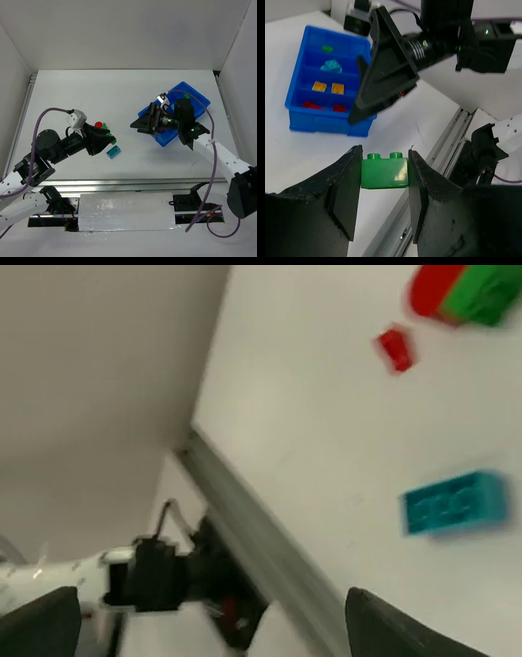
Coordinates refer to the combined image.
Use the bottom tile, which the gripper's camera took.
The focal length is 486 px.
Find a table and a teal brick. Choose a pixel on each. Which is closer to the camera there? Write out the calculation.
Table: at (419, 415), depth ≈ 36.2 cm
Teal brick: at (454, 503), depth ≈ 30.8 cm
Comparison: 30.8 < 36.2
Answer: teal brick
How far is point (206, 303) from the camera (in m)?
0.710
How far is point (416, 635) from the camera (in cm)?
10.2
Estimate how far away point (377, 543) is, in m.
0.396
